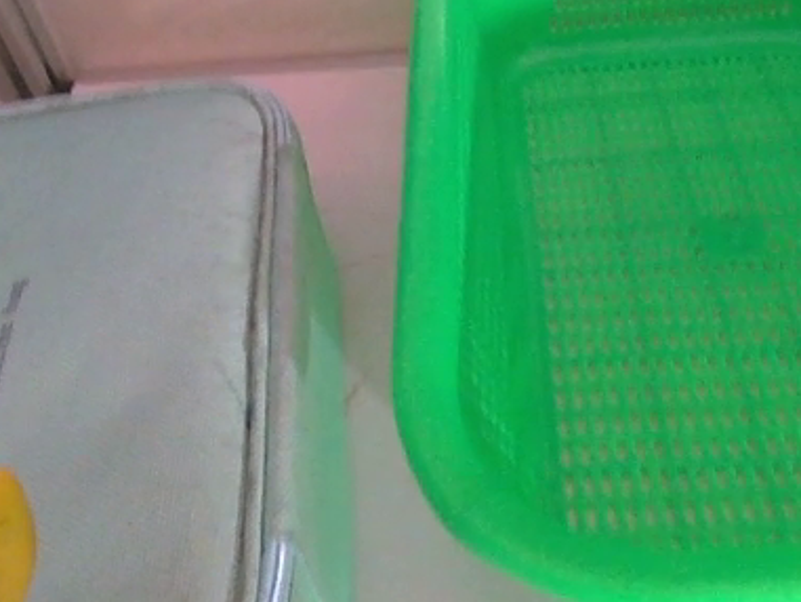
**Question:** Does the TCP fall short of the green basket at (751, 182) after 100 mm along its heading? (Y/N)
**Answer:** Y

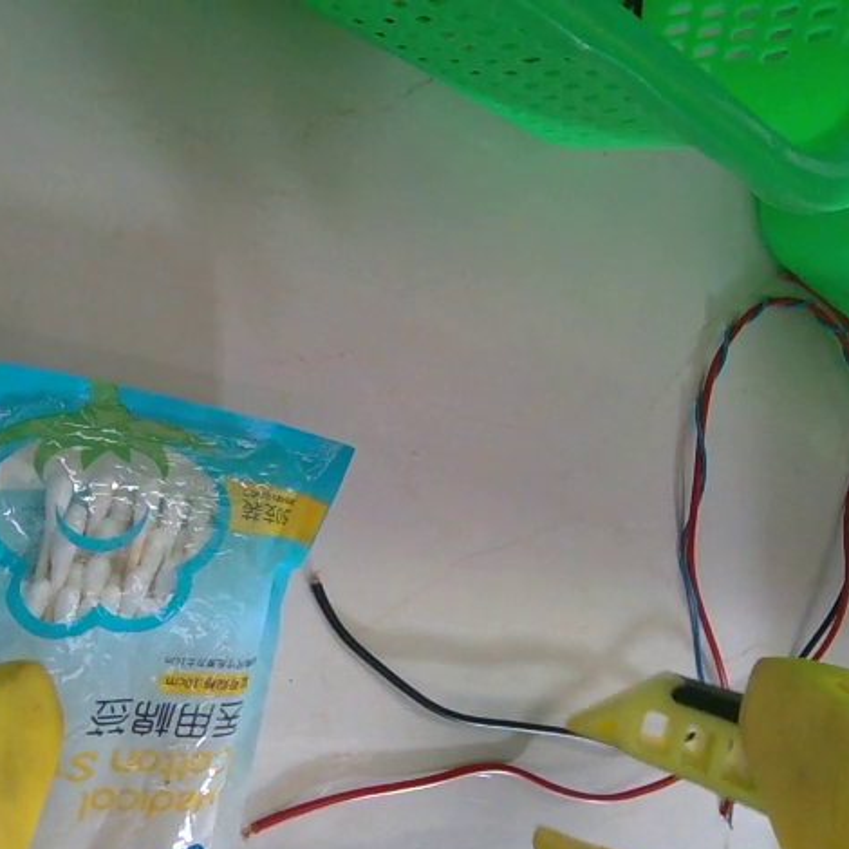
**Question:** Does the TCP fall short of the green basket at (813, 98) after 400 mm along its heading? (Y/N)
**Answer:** N

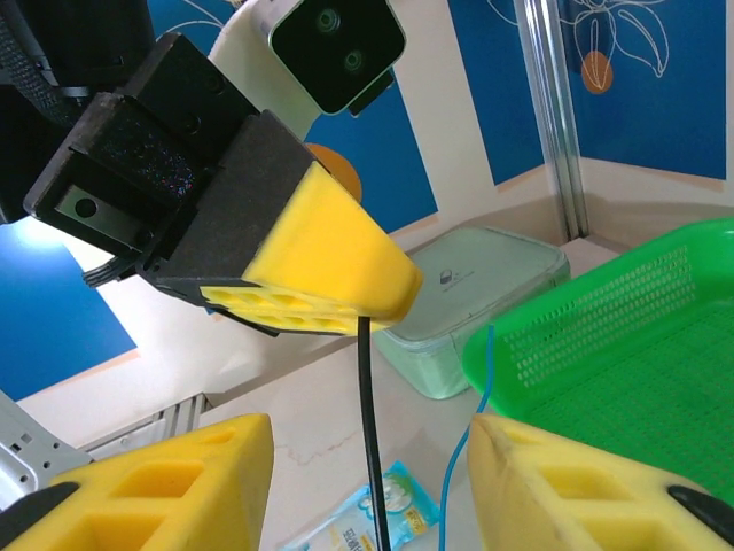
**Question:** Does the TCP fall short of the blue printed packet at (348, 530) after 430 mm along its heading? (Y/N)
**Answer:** N

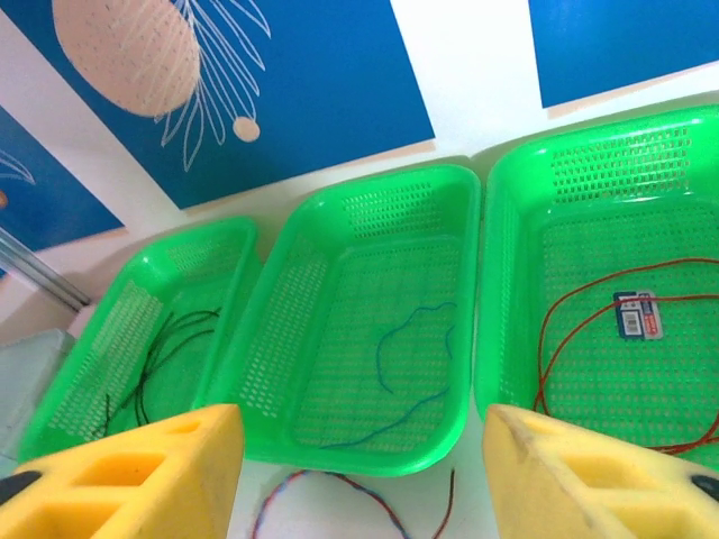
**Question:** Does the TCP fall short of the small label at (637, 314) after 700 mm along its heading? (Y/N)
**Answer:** N

